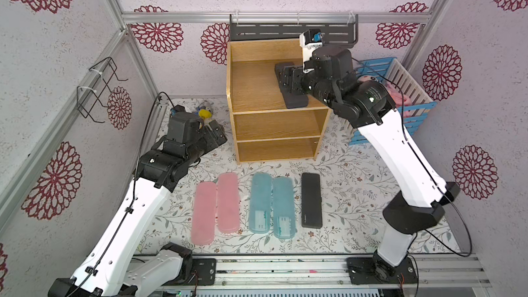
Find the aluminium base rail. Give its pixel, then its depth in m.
(314, 274), 0.760 m
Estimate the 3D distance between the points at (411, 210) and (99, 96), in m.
0.900
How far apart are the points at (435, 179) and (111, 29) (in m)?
1.086
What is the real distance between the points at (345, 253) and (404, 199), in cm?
42.9
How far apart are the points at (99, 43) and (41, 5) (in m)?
0.230
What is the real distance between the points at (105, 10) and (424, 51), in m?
1.261
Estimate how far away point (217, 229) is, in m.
0.835
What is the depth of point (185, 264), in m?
0.661
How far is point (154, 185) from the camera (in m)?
0.452
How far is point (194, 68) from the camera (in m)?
1.157
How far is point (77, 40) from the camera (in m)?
0.747
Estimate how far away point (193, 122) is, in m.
0.531
